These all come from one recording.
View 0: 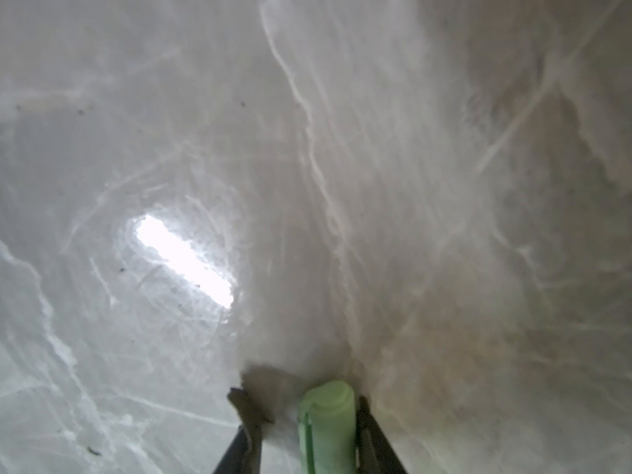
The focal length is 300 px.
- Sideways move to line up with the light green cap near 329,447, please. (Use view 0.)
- Right by 0.7 centimetres
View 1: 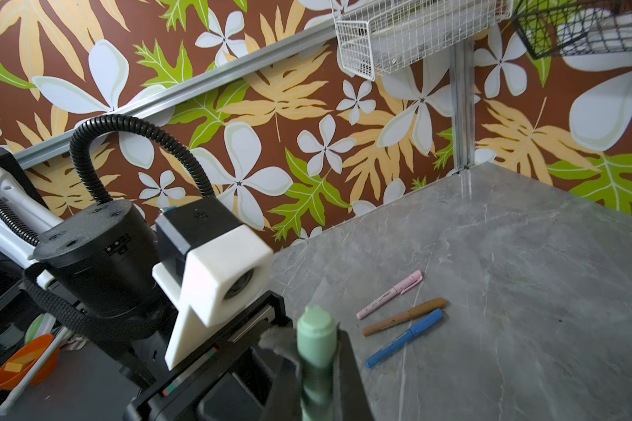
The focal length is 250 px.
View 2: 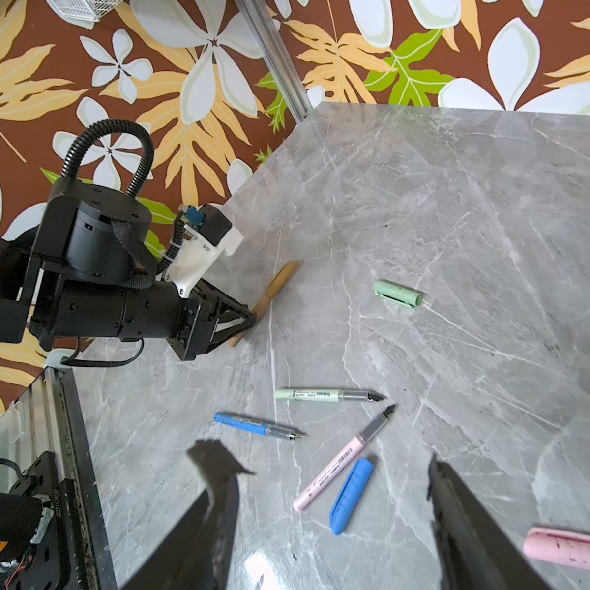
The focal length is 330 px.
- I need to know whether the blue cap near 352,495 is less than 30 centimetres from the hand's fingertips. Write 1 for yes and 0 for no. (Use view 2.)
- 1
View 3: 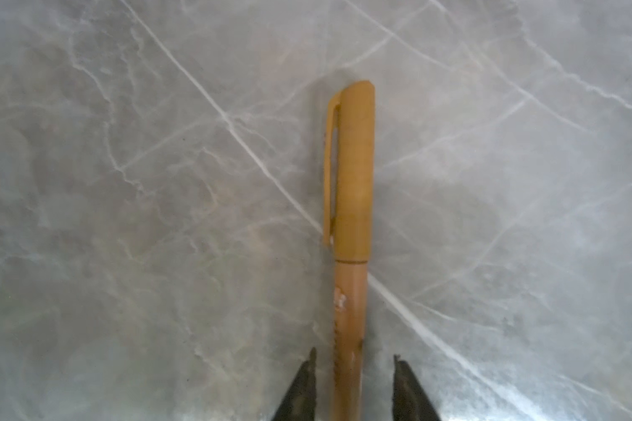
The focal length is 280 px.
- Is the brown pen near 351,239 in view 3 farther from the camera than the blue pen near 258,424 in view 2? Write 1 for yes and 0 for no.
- 0
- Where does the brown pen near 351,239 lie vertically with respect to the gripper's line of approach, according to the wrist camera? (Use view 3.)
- Up by 3.8 centimetres
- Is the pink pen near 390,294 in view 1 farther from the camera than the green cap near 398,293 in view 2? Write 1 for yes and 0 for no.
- 1
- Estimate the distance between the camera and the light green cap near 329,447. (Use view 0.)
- Approx. 8.7 centimetres
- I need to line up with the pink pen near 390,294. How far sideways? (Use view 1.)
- Right by 14.4 centimetres
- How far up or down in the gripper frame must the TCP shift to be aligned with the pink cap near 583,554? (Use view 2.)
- Down by 13.8 centimetres
